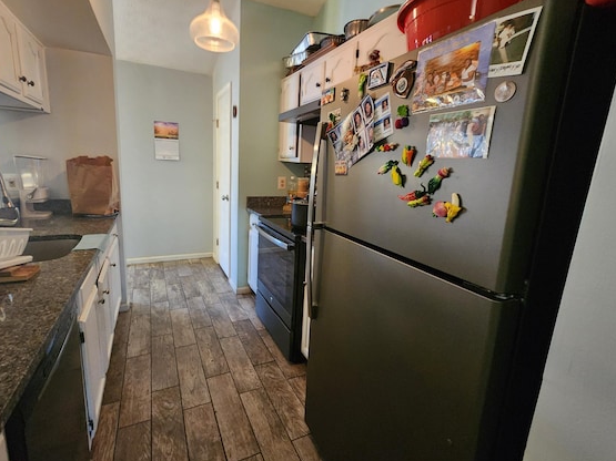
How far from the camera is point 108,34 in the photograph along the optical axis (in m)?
2.05

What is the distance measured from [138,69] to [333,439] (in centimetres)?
425

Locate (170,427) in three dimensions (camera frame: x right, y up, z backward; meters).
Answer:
(-0.72, -1.02, -1.52)

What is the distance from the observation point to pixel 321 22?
270 centimetres

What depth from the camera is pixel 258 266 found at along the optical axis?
2679 millimetres

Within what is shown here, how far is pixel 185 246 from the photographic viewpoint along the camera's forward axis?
13.8ft

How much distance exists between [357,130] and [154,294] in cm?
286

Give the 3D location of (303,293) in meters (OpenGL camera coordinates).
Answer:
(-0.04, -0.41, -1.98)

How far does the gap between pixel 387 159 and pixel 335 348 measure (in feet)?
2.56

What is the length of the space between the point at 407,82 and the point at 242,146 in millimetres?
2150

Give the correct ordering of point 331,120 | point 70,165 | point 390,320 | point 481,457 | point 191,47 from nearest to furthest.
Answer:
point 481,457
point 390,320
point 331,120
point 70,165
point 191,47

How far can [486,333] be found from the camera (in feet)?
2.31

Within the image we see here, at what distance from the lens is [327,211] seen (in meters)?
1.24

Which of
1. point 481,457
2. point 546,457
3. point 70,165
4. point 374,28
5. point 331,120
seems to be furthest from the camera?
point 70,165

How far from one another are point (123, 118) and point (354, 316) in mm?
3847

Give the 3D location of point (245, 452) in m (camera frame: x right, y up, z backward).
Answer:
(-0.30, -1.06, -1.43)

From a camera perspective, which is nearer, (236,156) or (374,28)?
(374,28)

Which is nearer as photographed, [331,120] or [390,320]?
[390,320]

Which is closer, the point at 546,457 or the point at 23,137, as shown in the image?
the point at 546,457

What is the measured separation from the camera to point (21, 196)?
6.14ft

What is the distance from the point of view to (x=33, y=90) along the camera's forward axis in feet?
6.01

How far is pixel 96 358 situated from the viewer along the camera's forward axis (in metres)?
1.40

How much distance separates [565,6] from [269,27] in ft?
8.76
